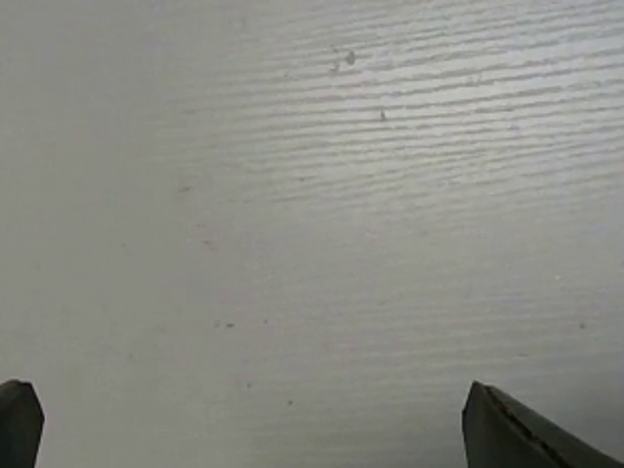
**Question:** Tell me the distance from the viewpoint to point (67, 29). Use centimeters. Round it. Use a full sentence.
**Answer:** Measured from the camera, point (67, 29) is 31 centimeters away.

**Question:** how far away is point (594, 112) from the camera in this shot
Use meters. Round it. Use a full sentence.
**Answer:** The range from the camera to point (594, 112) is 0.25 meters.

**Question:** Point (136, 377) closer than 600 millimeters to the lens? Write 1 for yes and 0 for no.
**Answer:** 1

